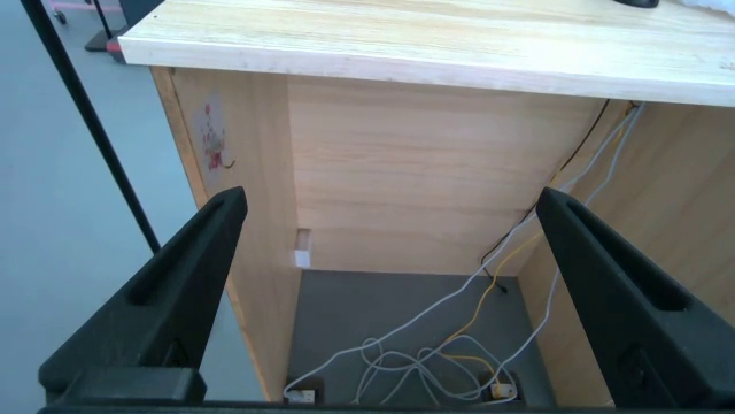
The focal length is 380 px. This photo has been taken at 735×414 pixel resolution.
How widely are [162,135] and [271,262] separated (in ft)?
4.550

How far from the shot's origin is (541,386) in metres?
1.106

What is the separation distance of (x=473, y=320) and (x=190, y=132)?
1.080m

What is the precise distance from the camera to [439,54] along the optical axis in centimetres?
24.9

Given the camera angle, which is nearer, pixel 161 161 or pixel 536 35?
pixel 536 35

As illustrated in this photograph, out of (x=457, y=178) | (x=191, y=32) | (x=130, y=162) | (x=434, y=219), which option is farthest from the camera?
(x=130, y=162)

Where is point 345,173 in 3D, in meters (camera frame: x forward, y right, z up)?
(0.987, -0.061, 0.100)

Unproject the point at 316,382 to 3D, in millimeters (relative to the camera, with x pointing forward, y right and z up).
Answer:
(1056, -144, -466)

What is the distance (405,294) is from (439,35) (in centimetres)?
104.9

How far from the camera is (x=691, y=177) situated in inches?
28.19

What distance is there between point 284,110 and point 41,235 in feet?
3.716

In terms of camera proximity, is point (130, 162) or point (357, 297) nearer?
point (357, 297)

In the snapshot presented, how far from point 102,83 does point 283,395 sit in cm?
189.8

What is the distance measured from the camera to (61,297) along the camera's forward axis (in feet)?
3.928

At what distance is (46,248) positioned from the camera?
1293 mm

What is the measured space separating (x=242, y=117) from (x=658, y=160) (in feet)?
2.643

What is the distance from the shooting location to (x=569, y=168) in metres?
0.979

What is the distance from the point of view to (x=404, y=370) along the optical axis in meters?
1.096

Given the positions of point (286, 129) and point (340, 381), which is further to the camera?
point (340, 381)

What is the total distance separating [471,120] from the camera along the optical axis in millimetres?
883

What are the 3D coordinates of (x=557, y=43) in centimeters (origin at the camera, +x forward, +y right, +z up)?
(29.0, 14.2, 12.7)

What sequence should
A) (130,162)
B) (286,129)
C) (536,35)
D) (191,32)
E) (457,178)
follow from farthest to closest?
(130,162), (457,178), (286,129), (536,35), (191,32)

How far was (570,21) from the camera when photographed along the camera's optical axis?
34.1 cm
